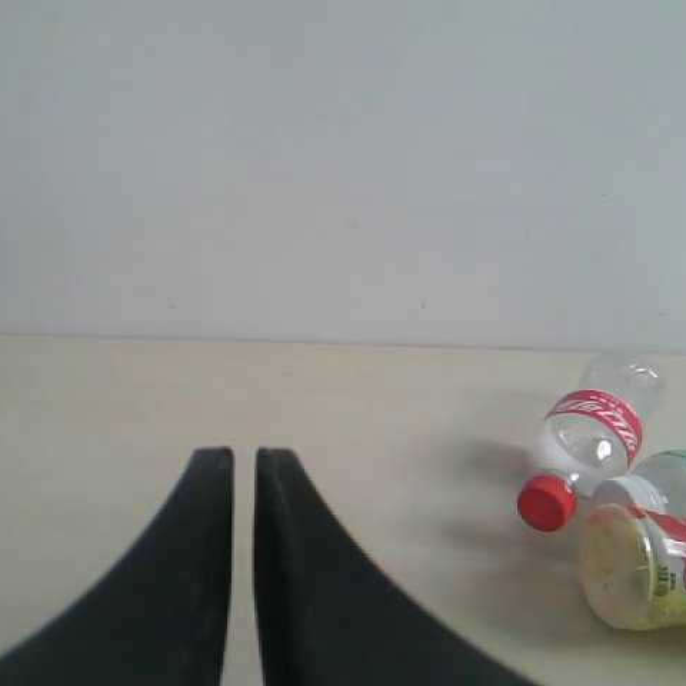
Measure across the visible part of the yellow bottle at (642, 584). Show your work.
Actual size ≈ 5.9 cm
Edges: (642, 510), (642, 629)
Size in the image = 629 - 510 = 119 px
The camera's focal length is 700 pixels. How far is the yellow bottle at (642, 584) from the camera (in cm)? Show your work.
Depth = focal length × actual size / size in the image = 700 × 5.9 / 119 = 34.7 cm
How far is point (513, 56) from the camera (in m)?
0.577
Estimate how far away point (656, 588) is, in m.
0.343
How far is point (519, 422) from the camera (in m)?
0.591
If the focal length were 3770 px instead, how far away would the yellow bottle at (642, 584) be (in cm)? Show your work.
Depth = focal length × actual size / size in the image = 3770 × 5.9 / 119 = 186.9 cm
